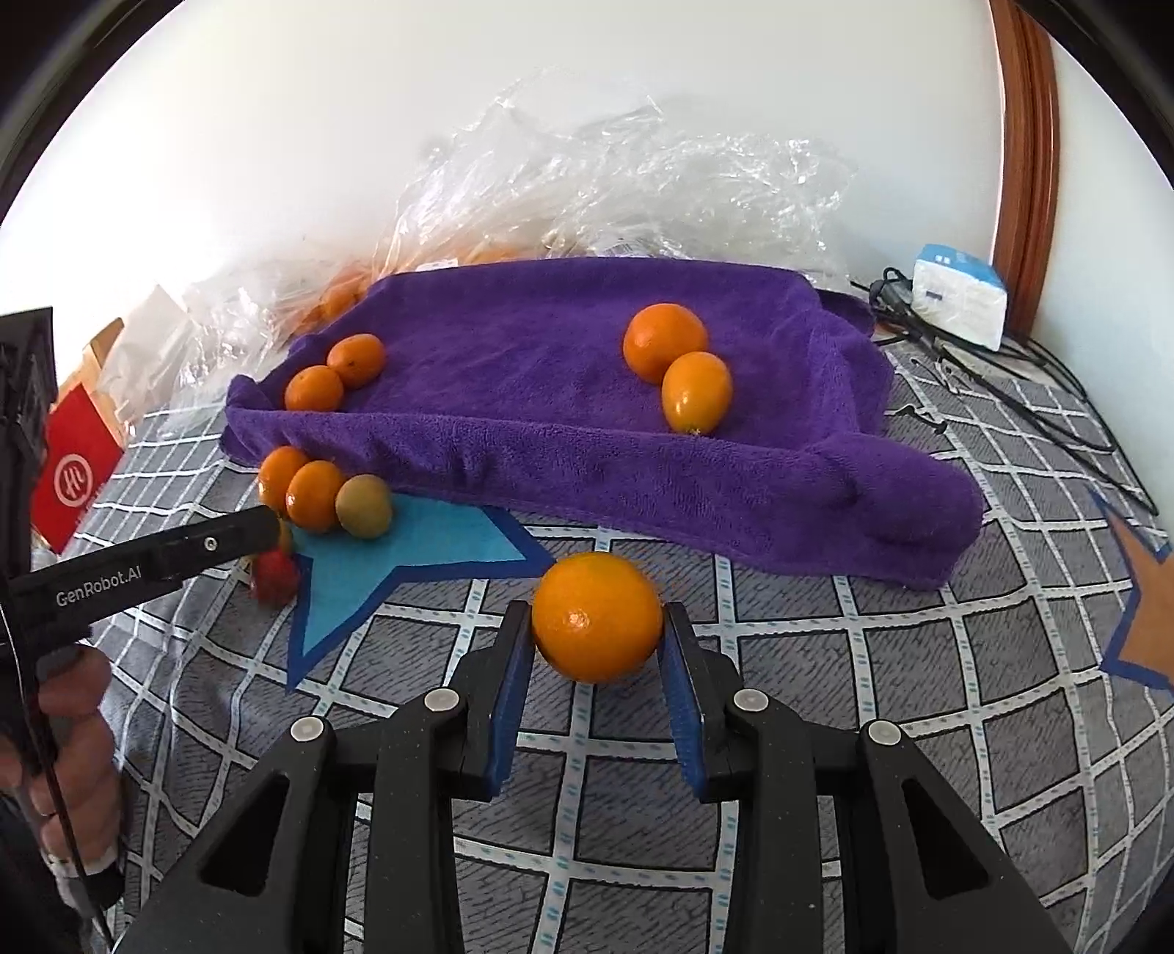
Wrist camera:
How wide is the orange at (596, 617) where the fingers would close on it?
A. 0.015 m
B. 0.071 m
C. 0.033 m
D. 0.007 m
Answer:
C
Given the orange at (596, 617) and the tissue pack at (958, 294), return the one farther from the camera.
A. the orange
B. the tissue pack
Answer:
B
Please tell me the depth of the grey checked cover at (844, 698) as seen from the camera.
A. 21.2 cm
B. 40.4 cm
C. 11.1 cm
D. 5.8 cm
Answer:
C
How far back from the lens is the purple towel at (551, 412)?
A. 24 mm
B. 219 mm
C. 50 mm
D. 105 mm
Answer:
B
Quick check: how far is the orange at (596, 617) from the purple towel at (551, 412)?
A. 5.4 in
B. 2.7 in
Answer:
A
